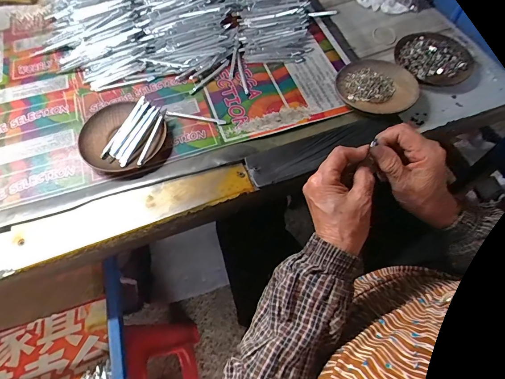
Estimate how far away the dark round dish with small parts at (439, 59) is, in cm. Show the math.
Endpoints: (394, 49), (474, 70)
Physical size ~ 12.8 cm
Size in the image = sqrt((474 - 394)**2 + (70 - 49)**2) = 83 px
Focal length ~ 320 px
Depth = focal length * physical size / size in the image = 320 * 12.8 / 83 = 49.3 cm
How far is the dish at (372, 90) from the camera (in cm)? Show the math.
Endpoints: (335, 86), (419, 86)
Physical size ~ 12.5 cm
Size in the image = 419 - 335 = 84 px
Depth = focal length * physical size / size in the image = 320 * 12.5 / 84 = 47.6 cm
